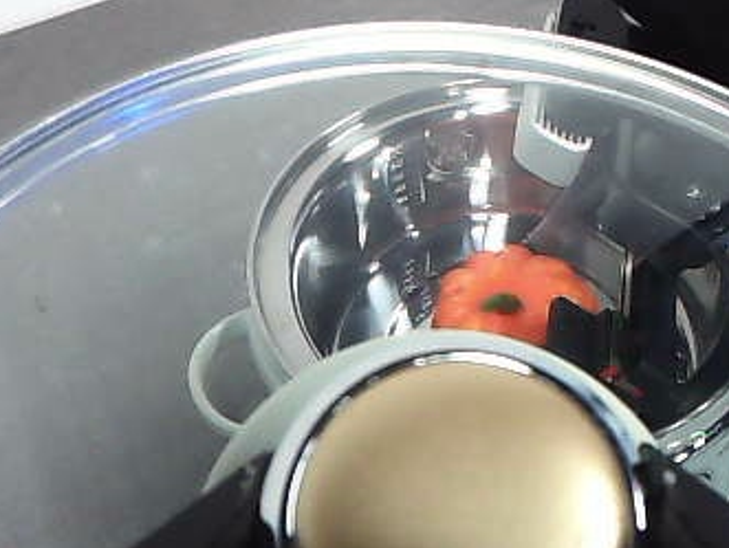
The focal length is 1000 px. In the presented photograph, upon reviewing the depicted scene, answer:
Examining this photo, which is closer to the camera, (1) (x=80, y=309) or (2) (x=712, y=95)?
(2) (x=712, y=95)

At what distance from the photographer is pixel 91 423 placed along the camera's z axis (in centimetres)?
57.6

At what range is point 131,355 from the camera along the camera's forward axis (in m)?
0.574

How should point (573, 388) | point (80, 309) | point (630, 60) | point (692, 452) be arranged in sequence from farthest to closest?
point (80, 309) → point (692, 452) → point (630, 60) → point (573, 388)

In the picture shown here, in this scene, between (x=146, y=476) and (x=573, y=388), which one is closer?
(x=573, y=388)

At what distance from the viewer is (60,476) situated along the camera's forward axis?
0.566m

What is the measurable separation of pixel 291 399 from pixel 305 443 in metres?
0.013

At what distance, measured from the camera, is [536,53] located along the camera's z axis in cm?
19.9

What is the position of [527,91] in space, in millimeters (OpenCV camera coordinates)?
(34, -38, 205)

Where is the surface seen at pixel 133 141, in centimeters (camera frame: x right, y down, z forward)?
(-4.3, -2.5, 19.3)

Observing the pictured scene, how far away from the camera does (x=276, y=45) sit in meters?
0.192

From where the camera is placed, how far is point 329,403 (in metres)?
0.114

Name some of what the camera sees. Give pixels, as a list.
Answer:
- pot (225,364)
- glass lid (69,302)

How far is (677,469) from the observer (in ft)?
0.386

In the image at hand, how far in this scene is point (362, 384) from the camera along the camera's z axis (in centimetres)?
11.4

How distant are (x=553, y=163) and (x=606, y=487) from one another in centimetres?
12.6
